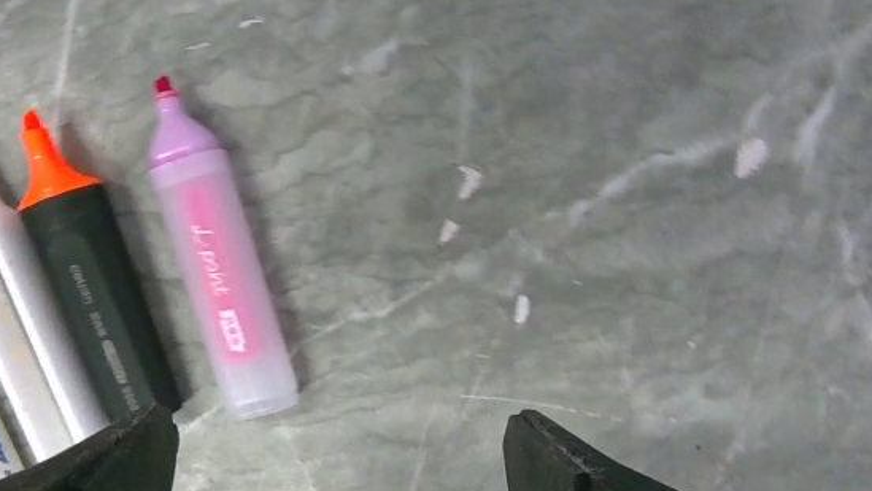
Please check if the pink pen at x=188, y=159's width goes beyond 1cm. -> yep
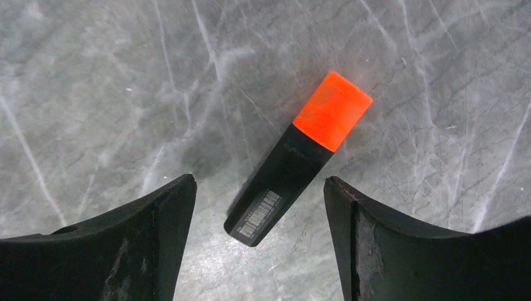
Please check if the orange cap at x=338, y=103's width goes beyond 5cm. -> nope
